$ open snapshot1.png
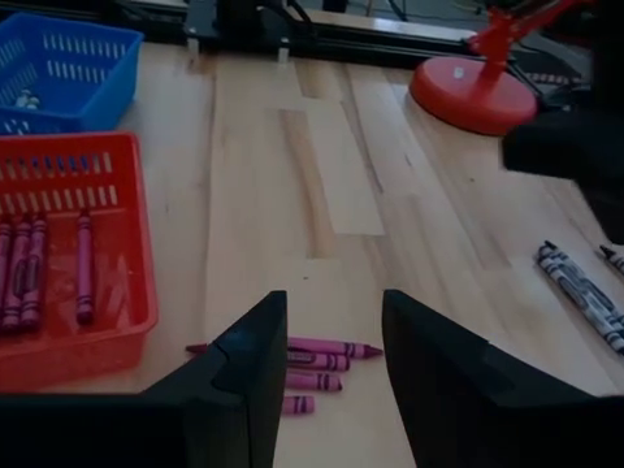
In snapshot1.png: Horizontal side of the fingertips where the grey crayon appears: right
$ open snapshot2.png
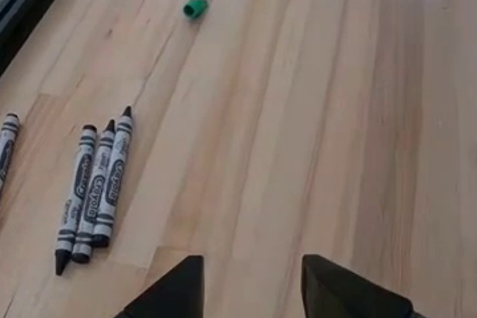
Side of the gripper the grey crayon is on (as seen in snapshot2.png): left
